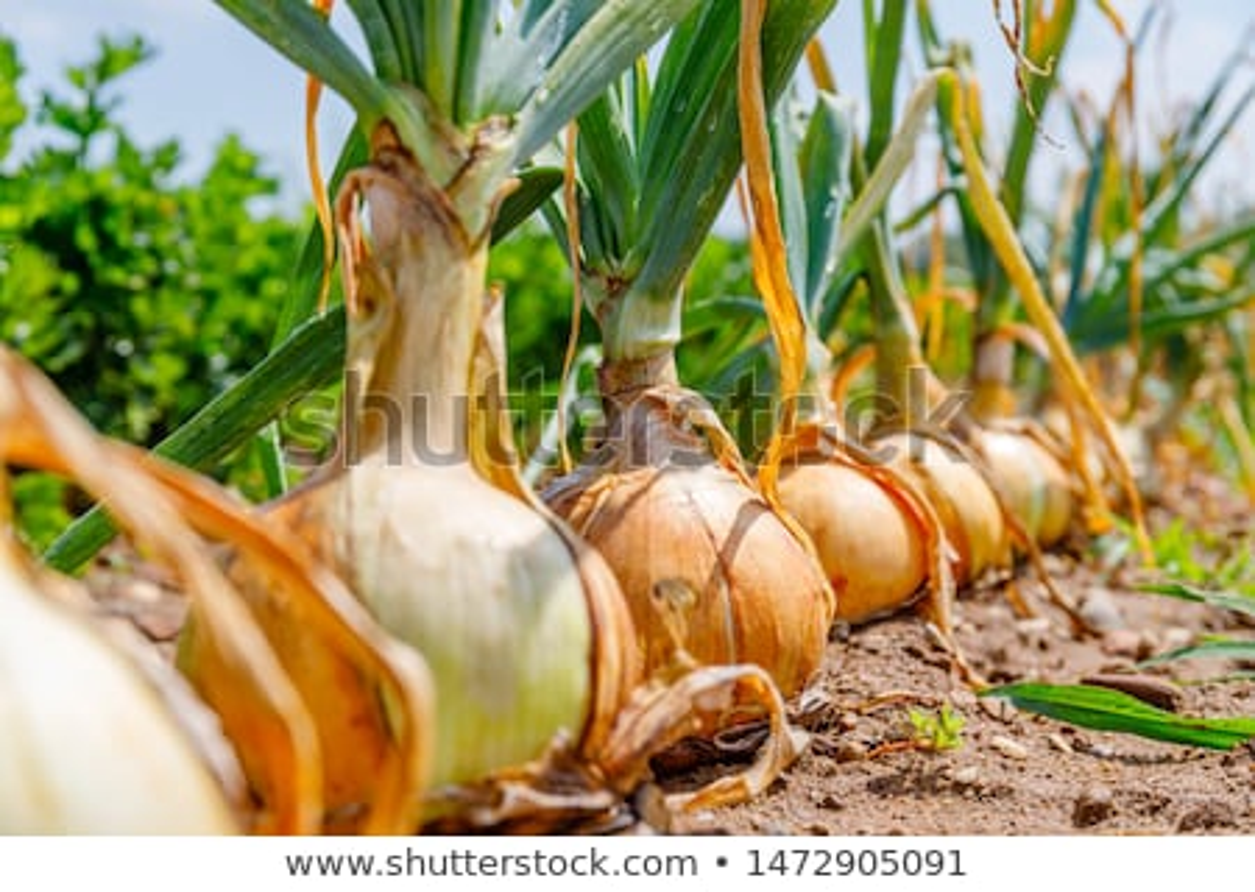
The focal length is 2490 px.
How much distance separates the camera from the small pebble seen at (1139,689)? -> 74.0 centimetres
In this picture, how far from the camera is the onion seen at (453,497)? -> 52.9 centimetres
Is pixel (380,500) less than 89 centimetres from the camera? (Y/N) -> Y
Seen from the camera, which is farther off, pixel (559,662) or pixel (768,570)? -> pixel (768,570)
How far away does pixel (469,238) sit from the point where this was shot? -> 55.4 centimetres
